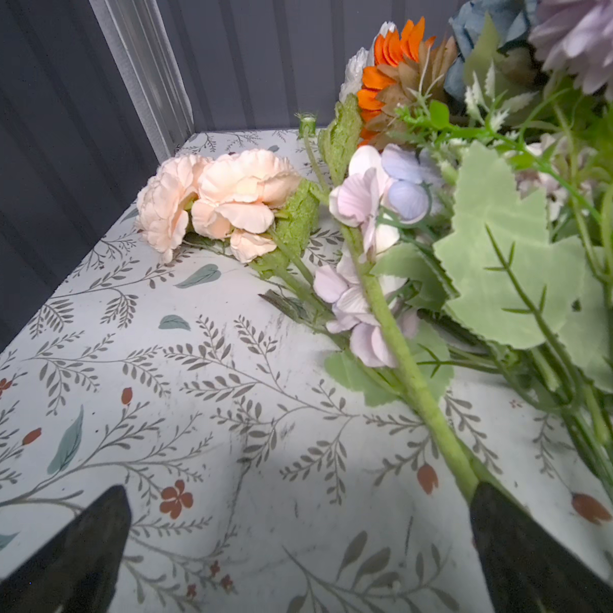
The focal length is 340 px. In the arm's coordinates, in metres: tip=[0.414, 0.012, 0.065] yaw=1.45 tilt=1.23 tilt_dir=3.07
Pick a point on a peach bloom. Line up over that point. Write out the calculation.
Peach bloom: at (166, 196)
Spot straight below the gripper: (315, 548)
Offset right in the image: about -0.080 m
Offset up in the image: about 0.166 m
Image right, in the arm's axes = (cos(yaw), sin(yaw)) = (cos(1.45), sin(1.45)) = (0.121, 0.993)
Image up, in the arm's axes = (-sin(yaw), cos(yaw)) = (-0.993, 0.121)
Move = offset right * image right + offset up * image up = -0.080 * (0.121, 0.993) + 0.166 * (-0.993, 0.121) = (-0.175, -0.059) m
Goal = tip + move = (0.414, 0.012) + (-0.175, -0.059) = (0.239, -0.047) m
Distance to move = sqrt((-0.175)^2 + (-0.059)^2) = 0.185 m
Lined up already (within 0.02 m)? 0.185 >= 0.02, so no
